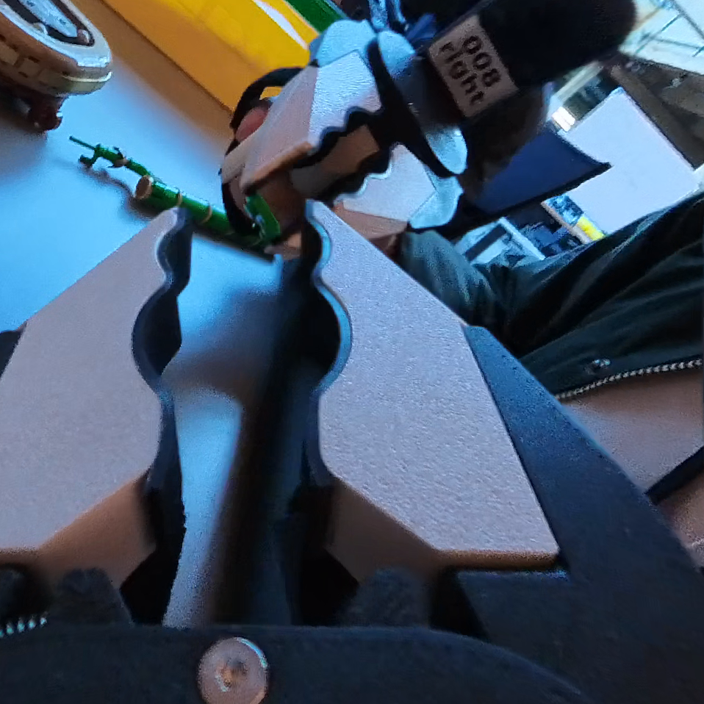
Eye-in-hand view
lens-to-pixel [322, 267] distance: 10.8 centimetres
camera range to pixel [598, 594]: 6.9 centimetres
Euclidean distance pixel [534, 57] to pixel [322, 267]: 20.0 centimetres
